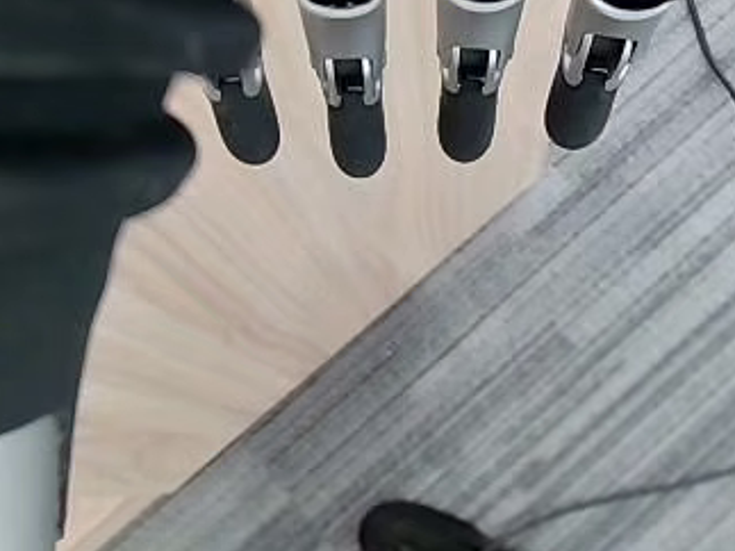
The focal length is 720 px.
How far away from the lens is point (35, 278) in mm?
63

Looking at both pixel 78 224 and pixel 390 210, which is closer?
pixel 78 224

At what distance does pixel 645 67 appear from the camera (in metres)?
0.708

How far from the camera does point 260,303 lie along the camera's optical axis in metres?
0.401

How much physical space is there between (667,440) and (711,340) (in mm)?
97

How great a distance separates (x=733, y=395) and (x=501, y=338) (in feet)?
0.659

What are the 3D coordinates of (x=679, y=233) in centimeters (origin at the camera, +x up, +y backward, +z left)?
(3.7, -66.9, -28.1)

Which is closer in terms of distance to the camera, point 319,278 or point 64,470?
point 64,470

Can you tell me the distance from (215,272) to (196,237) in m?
0.041

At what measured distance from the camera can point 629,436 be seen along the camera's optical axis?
0.630 m

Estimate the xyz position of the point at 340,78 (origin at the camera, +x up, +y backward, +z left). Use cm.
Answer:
(4.1, -15.4, 0.6)

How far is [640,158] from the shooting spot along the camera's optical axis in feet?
2.256

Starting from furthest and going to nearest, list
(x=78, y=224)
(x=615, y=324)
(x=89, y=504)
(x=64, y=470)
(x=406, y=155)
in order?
(x=615, y=324) > (x=89, y=504) > (x=406, y=155) > (x=64, y=470) > (x=78, y=224)

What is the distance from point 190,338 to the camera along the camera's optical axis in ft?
1.212

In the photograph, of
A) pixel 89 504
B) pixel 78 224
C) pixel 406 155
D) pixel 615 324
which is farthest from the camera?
pixel 615 324

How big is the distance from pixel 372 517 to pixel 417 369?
0.138 metres

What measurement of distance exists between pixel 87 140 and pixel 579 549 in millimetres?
638

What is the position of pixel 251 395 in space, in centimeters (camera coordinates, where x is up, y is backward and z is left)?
(-9.4, -55.2, 9.1)

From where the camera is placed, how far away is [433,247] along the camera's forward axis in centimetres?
58.8

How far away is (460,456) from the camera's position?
2.084ft

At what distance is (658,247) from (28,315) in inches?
26.40

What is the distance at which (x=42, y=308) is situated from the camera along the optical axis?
2.62 inches
